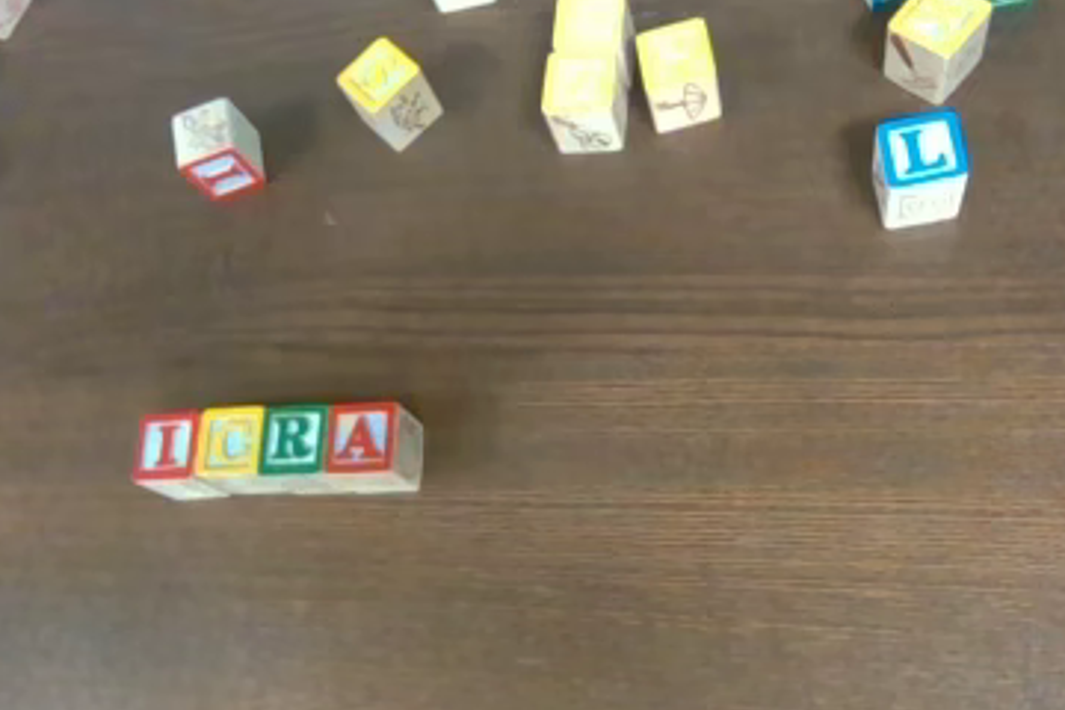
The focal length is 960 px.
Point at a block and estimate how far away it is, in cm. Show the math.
Pixel: (386, 84)
Endpoints: (364, 122), (419, 67)
Size in the image = sqrt((419 - 364)^2 + (122 - 67)^2) = 78 px
True size ≈ 3.5 cm
Depth = focal length * true size / size in the image = 960 * 3.5 / 78 = 43.1 cm
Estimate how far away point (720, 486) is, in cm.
38.7
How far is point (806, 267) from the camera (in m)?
0.405
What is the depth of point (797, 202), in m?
0.414
